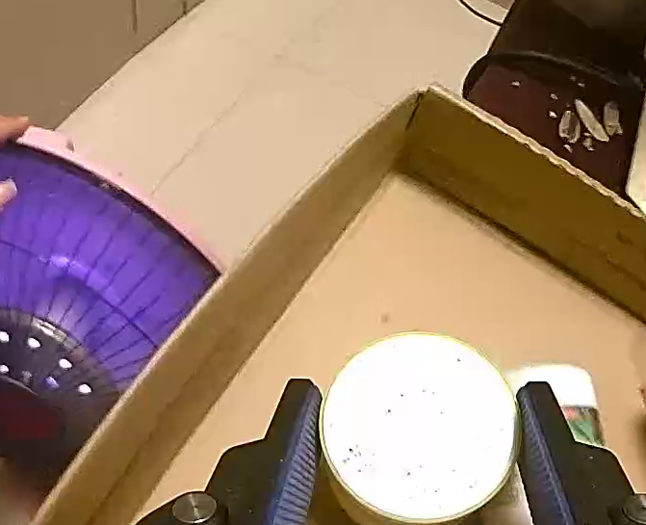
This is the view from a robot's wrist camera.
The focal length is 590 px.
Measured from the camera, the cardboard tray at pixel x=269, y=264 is 15.0 centimeters away.
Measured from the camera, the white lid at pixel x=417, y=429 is 11.0 centimeters away.
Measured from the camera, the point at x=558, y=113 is 24.0 centimeters away.
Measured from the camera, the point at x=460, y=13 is 141.7 centimeters away.
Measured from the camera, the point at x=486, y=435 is 10.8 centimeters away.
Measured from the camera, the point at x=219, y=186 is 106.8 centimeters away.
